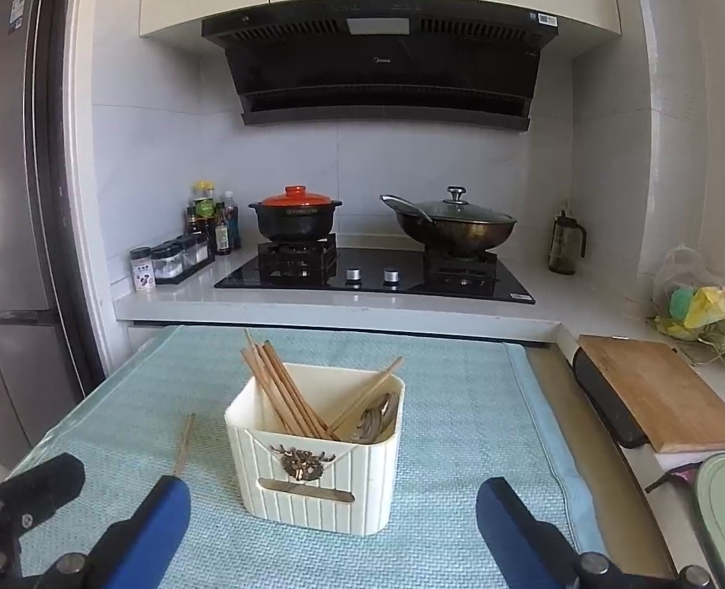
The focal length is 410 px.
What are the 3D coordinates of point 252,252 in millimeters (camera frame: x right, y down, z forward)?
(-353, -142, 1281)

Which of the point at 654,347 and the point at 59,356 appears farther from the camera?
the point at 59,356

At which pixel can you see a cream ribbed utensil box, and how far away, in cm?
(319, 467), 32.3 cm

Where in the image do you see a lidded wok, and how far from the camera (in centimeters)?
(453, 227), 90.5 centimeters

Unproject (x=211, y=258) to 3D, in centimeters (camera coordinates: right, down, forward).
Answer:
(-45.8, -12.1, 117.8)

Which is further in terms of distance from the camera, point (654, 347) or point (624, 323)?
point (624, 323)

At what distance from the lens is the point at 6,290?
82.7cm

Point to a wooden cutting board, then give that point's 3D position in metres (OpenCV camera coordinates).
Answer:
(660, 394), at (0.440, 0.121, 0.458)

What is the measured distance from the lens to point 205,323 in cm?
85.2

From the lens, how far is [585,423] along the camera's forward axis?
0.532 meters

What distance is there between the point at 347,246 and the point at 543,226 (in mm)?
663

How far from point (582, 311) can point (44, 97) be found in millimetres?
1313

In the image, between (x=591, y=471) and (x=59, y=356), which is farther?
(x=59, y=356)

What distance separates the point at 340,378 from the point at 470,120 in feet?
3.237

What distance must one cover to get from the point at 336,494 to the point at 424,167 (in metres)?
1.107

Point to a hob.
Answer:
(378, 276)

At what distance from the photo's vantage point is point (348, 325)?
0.809m

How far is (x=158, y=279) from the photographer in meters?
0.953

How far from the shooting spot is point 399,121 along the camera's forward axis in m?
1.205

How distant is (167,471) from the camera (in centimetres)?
42.1

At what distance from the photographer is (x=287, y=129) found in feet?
4.087

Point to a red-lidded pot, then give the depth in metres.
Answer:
(297, 217), 1.001 metres
